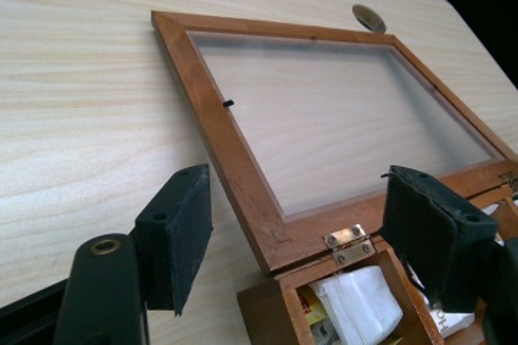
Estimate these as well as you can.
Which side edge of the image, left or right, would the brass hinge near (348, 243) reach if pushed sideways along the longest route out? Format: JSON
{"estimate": "left"}
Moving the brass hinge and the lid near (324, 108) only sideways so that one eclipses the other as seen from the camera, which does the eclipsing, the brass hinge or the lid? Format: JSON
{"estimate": "the brass hinge"}
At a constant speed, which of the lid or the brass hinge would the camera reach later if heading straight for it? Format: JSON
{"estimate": "the lid"}
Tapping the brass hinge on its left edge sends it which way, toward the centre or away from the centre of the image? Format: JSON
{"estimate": "away from the centre"}
